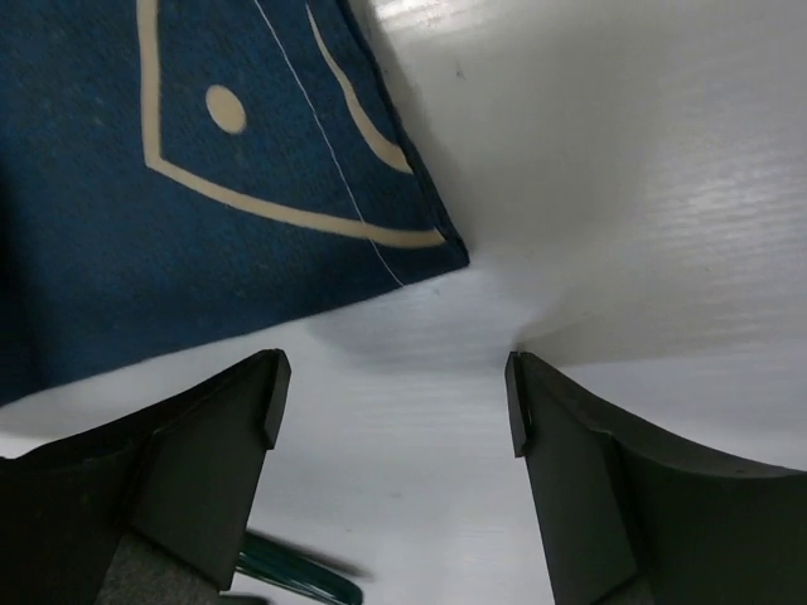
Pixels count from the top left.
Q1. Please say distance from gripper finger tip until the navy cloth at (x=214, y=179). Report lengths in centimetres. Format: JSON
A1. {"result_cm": 7.2}

